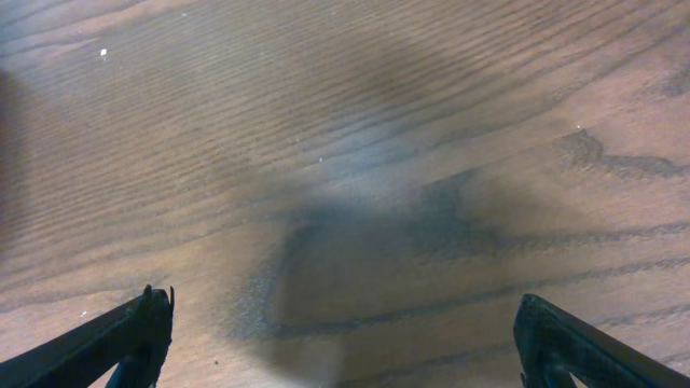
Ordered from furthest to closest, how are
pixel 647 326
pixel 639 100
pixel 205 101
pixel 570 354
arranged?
pixel 205 101
pixel 639 100
pixel 647 326
pixel 570 354

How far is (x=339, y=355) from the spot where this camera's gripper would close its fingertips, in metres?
0.063

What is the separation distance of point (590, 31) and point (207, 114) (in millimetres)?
211

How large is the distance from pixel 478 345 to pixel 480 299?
0.018m

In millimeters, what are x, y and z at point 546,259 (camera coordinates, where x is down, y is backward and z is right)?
(28, -146, 86)

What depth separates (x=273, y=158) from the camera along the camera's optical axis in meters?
0.184

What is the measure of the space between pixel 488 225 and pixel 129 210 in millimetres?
183

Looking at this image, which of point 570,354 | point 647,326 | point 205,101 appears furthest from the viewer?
point 205,101

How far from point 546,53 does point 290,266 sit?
16.9 cm

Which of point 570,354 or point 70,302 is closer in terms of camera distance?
point 570,354

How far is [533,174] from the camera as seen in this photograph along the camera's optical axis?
15.9 cm

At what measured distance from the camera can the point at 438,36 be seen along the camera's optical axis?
194mm

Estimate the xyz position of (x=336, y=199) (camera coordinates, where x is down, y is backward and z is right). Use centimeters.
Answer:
(0.4, -17.1, -0.2)

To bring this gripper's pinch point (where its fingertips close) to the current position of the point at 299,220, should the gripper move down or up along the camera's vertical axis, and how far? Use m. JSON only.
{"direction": "up", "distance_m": 0.021}

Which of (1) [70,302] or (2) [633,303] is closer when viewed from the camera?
(2) [633,303]

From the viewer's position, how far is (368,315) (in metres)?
0.151

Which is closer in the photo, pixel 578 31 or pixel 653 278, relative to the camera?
pixel 653 278

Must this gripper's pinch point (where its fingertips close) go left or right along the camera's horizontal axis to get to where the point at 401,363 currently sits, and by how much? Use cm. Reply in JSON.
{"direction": "right", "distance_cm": 2.5}

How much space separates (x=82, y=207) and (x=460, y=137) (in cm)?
20.8

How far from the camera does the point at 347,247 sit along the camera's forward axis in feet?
0.532

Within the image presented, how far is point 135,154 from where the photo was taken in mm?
201

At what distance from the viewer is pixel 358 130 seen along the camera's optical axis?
0.182 m

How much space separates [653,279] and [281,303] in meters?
0.153

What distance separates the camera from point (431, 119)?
177 millimetres

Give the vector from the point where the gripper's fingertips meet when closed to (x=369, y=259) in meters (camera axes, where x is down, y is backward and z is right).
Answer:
(-0.005, -0.064, 0.013)

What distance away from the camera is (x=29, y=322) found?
176 mm

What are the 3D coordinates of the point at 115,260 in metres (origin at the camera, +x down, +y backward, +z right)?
(0.035, -0.180, -0.117)
